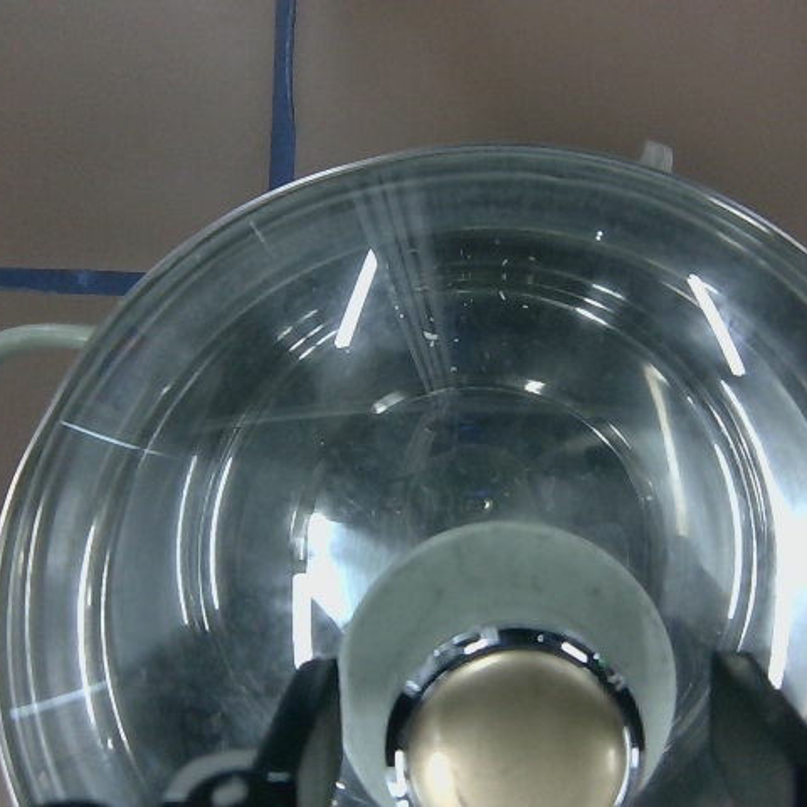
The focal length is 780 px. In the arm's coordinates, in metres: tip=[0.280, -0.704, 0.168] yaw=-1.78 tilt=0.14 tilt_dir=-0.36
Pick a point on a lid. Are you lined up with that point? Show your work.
Lid: pixel (784, 491)
Going straight down, the gripper lands at: (521, 685)
Error right in the picture ≈ 0.088 m
Error up in the picture ≈ 0.030 m
Picture right, in the arm's axes = (cos(yaw), sin(yaw)) = (cos(-1.78), sin(-1.78)) = (-0.208, -0.978)
Picture up, in the arm's axes = (-sin(yaw), cos(yaw)) = (0.978, -0.208)
Move = error right · picture right + error up · picture up = 0.088 · (-0.208, -0.978) + 0.030 · (0.978, -0.208) = (0.011, -0.092) m
Target = tip + move = (0.280, -0.704) + (0.011, -0.092) = (0.291, -0.796) m
Distance to move = √(0.011² + (-0.092)²) = 0.093 m
Lined up (within 0.02 m)? 0.093 ≥ 0.02, so no
